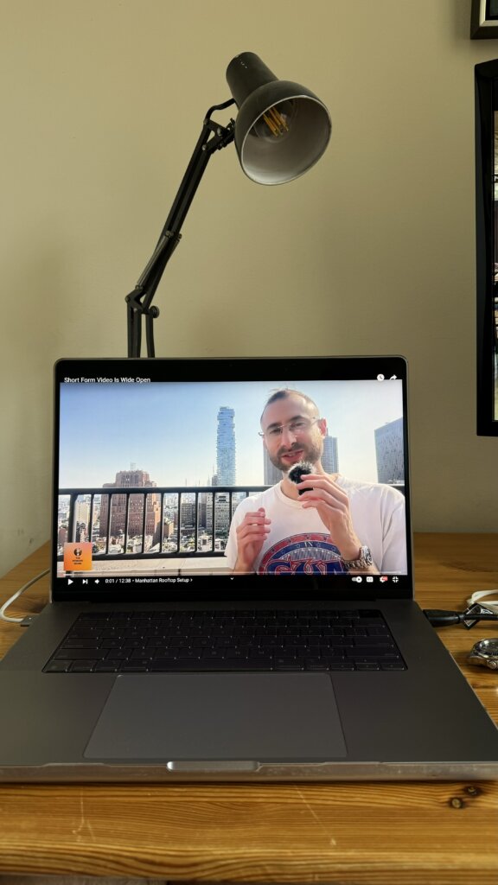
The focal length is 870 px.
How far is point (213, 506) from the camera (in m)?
0.863
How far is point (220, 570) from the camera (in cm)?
85.3
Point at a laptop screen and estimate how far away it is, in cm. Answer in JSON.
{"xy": [230, 479], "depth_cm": 86.4}
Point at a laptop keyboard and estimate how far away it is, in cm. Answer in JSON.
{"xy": [226, 640], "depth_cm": 75.4}
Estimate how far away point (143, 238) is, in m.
1.066
